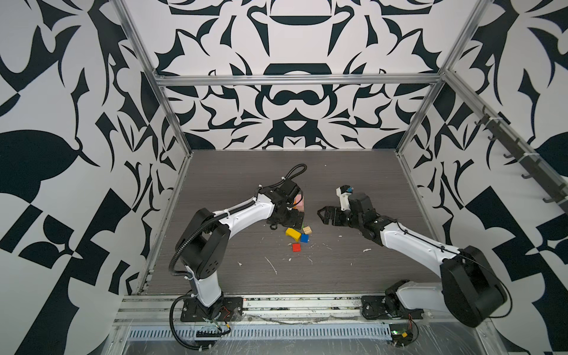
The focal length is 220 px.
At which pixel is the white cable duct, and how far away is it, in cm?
(345, 332), 71.5 cm
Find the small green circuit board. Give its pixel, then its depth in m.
(402, 335), 0.714 m
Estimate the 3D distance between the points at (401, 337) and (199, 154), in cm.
118.9
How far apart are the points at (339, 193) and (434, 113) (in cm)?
61.6
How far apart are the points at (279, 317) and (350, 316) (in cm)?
23.4
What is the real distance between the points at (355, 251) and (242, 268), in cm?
44.0
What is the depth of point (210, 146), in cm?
126.0
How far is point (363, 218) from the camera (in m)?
0.681
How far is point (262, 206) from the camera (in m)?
0.600
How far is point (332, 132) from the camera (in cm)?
120.0
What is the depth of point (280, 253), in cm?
88.1
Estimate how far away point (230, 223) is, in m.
0.503
